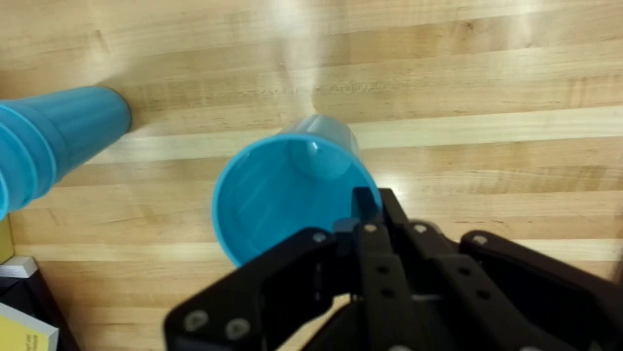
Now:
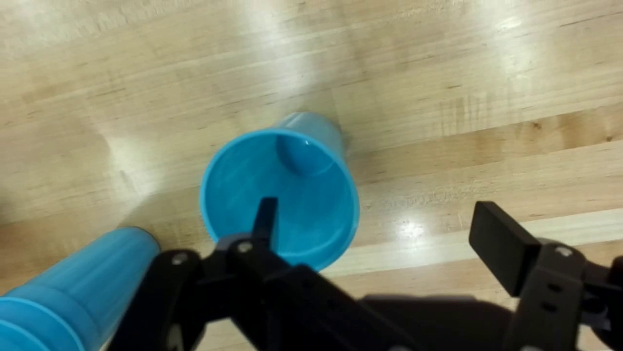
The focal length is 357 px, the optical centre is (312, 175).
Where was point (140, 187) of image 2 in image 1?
[114, 48]
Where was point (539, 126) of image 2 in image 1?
[471, 27]
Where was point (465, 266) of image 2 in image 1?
[395, 154]
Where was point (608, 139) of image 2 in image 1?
[527, 46]
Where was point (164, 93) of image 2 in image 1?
out of view
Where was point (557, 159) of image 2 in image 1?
[482, 60]
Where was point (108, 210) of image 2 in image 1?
[84, 69]
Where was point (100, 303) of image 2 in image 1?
[71, 129]
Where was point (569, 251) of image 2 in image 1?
on the gripper
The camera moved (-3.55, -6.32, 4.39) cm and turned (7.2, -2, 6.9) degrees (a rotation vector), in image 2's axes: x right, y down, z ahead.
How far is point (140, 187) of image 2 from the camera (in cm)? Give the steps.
Same point in image 1: (114, 48)
Lens distortion: small
Without the rotation = (114, 48) rotated by (-7.2, 2, -6.9) degrees = (125, 121)
Disparity in y = 121 − 187 = -66 px
Pixels from centre = 121 − 175 = -54 px
Depth = (focal length × move down − pixels from centre × move ahead) ÷ disparity = (357 × (-6.32) − (-54) × 4.39) ÷ (-66) = (-2256.24 − (-237.06)) ÷ (-66) = -2019.18 ÷ (-66) = 30.6 cm
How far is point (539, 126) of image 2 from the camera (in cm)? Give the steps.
Same point in image 1: (471, 27)
Lens distortion: small
Without the rotation = (471, 27) rotated by (-7.2, 2, -6.9) degrees = (463, 57)
Disparity in x = 463 − 539 = -76 px
Pixels from centre = 463 − 312 = 151 px
Depth = (focal length × move right − pixels from centre × move ahead) ÷ disparity = (357 × (-3.55) − 151 × 4.39) ÷ (-76) = (-1267.35 − 662.89) ÷ (-76) = -1930.24 ÷ (-76) = 25.4 cm
